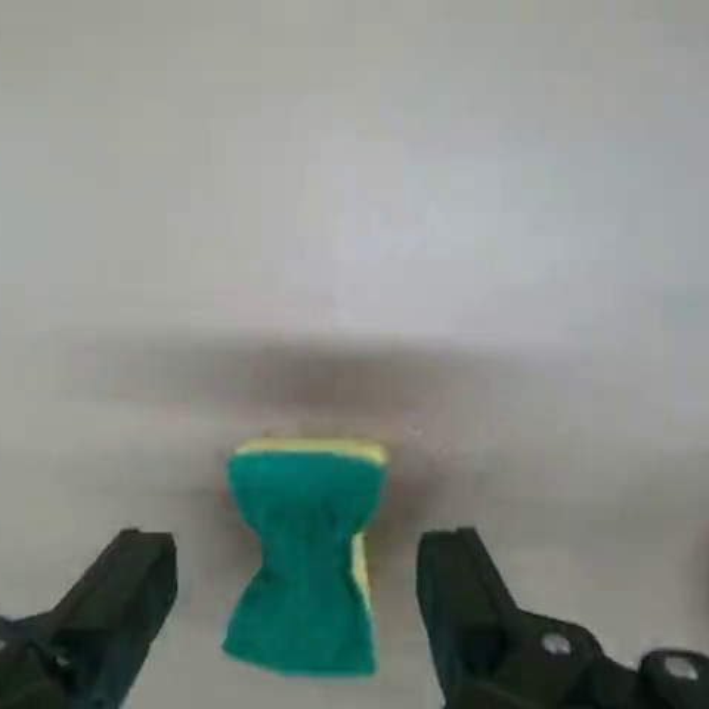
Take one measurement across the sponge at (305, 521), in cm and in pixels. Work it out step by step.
Actual size ≈ 10.1 cm
Edge pixels: (303, 674), (307, 439)
Size in pixels = √((307 − 303)² + (674 − 439)²) = 235 px
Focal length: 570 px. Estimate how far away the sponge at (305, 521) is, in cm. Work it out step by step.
Distance from the camera = focal length × actual size ÷ size in pixels = 570 × 10.1 ÷ 235 = 24.5 cm
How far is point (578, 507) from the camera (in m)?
0.263
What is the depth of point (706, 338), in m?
0.250
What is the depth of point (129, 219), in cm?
26.6
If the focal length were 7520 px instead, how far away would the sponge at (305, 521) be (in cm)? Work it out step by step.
Distance from the camera = focal length × actual size ÷ size in pixels = 7520 × 10.1 ÷ 235 = 323.2 cm
